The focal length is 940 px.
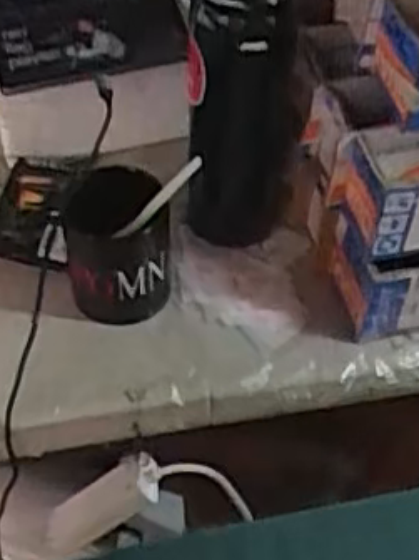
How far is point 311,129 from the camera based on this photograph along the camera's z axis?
2.464 feet

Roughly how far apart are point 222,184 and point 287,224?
0.222ft

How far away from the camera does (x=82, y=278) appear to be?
0.734 meters

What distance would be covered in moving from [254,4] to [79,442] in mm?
343

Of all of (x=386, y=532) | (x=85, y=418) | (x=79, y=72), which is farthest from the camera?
(x=79, y=72)

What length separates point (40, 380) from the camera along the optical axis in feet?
2.376

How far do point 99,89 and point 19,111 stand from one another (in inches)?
3.73

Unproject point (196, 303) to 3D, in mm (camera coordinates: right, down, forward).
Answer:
(-11, 19, 761)

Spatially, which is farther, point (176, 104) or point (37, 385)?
point (176, 104)

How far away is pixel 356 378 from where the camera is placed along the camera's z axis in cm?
72.6

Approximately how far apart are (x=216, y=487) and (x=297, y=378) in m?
0.122

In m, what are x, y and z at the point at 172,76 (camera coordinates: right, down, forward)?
(-0.030, -0.166, 0.778)

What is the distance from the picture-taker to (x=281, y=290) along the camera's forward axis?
2.522ft

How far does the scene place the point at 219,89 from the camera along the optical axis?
74.0 centimetres

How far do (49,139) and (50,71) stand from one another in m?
0.085

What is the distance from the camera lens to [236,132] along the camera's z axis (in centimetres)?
77.1

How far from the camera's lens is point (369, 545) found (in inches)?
18.52

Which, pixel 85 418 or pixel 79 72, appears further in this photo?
pixel 79 72

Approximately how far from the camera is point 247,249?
82.0cm

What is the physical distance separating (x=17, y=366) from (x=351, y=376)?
0.263 m

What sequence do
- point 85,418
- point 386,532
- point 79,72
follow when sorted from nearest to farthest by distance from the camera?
point 386,532, point 85,418, point 79,72

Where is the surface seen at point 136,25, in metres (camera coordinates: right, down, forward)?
(-0.062, -0.211, 0.797)

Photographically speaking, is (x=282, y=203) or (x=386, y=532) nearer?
(x=386, y=532)
